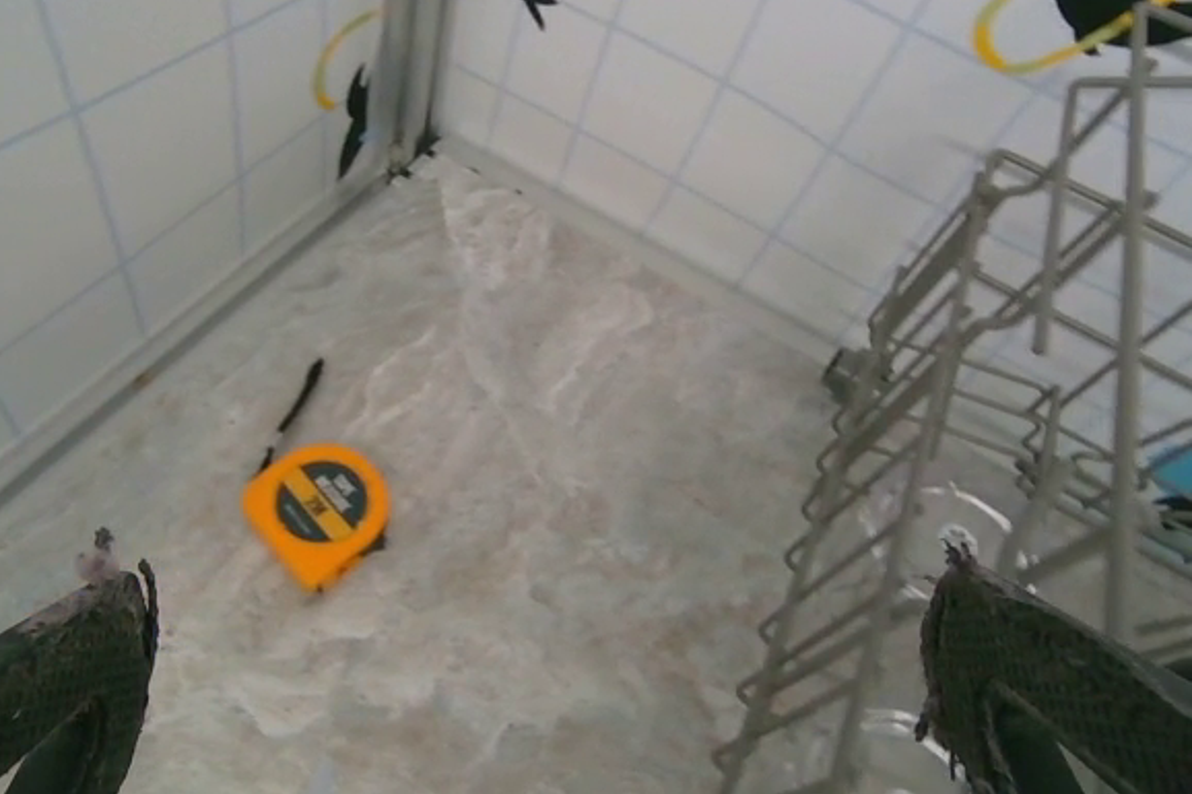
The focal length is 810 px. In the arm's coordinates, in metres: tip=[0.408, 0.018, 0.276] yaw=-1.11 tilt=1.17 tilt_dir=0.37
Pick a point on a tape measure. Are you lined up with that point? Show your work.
Tape measure: pixel (316, 508)
Going straight down, the gripper lands: below the image
Error right in the image ≈ -0.046 m
Error up in the image ≈ 0.134 m
Image right, in the arm's axes = (cos(yaw), sin(yaw)) = (cos(-1.11), sin(-1.11)) = (0.445, -0.896)
Image up, in the arm's axes = (-sin(yaw), cos(yaw)) = (0.896, 0.445)
Move = error right × image right + error up × image up = -0.046 × (0.445, -0.896) + 0.134 × (0.896, 0.445) = (0.100, 0.101) m
Goal = tip + move = (0.408, 0.018) + (0.100, 0.101) = (0.508, 0.119) m
Distance to move = √(0.100² + 0.101²) = 0.142 m
Lined up (within 0.02 m)? 0.142 ≥ 0.02, so no
